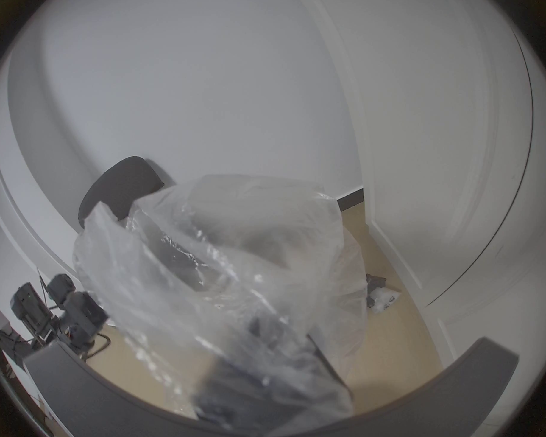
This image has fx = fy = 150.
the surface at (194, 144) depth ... 51.5 centimeters.
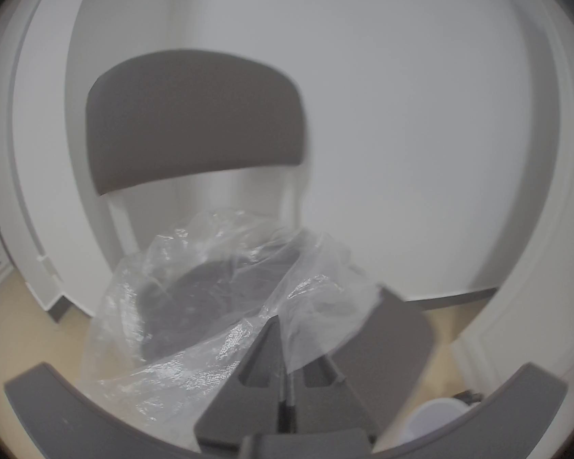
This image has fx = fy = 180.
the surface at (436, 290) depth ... 62.4 centimeters.
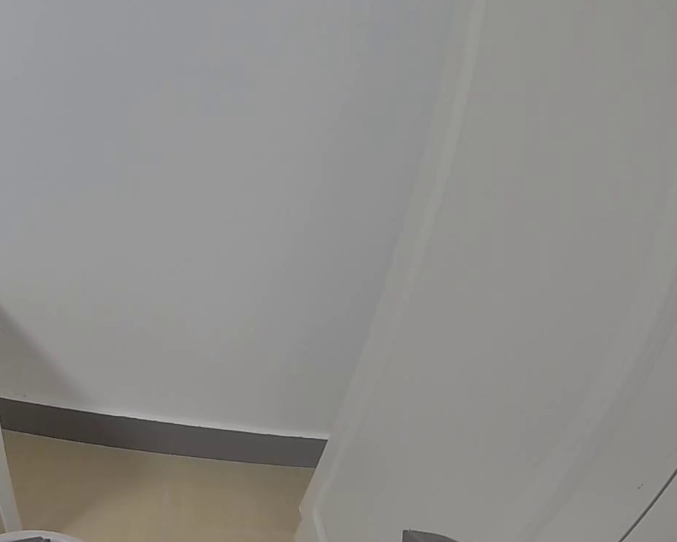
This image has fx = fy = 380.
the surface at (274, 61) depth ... 59.7 centimeters.
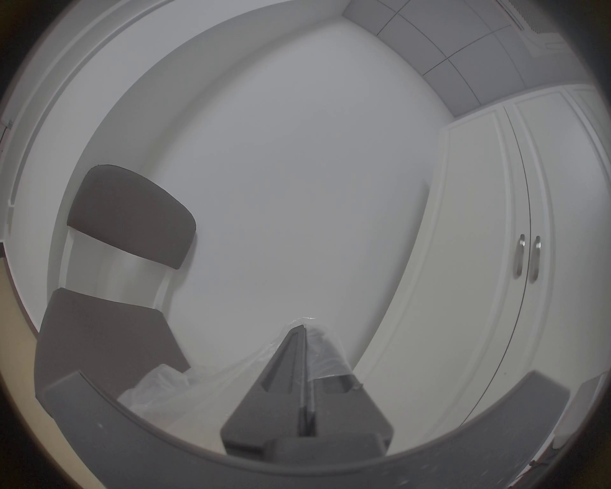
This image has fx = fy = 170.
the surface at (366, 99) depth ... 71.2 centimeters.
